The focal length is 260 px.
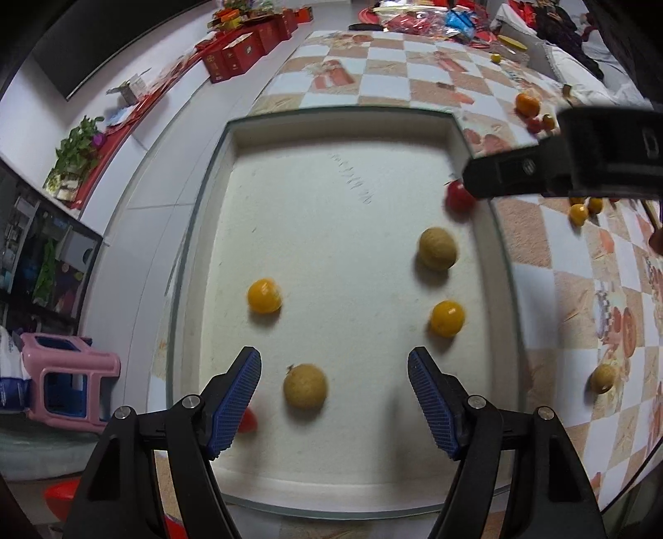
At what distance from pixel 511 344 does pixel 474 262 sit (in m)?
0.067

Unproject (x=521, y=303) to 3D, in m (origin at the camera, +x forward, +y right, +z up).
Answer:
(0.154, 0.141, -0.015)

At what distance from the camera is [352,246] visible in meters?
0.174

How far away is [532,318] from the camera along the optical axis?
5.89 inches

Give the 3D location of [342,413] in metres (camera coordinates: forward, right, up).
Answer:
(0.142, 0.005, -0.079)

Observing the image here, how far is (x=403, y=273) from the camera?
0.166 meters

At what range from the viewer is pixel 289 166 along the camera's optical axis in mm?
203

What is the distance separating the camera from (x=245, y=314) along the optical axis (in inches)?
6.54

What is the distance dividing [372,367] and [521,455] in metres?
0.103

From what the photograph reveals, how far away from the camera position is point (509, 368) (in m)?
0.123

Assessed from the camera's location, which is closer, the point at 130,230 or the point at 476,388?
the point at 476,388

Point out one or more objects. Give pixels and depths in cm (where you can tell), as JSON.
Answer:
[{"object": "pink stool", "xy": [62, 377]}, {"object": "small red fruit", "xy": [248, 421]}, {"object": "red tomato", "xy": [457, 197], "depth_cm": 16.7}, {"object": "cream tray", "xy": [339, 136], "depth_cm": 21.0}]

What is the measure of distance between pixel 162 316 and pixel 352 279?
155 millimetres

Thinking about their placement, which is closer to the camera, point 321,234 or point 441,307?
point 441,307

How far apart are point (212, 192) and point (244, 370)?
151mm

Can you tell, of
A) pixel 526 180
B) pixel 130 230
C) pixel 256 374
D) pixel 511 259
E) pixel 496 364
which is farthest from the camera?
pixel 130 230

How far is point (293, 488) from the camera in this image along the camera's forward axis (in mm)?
124

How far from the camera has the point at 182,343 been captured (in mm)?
141
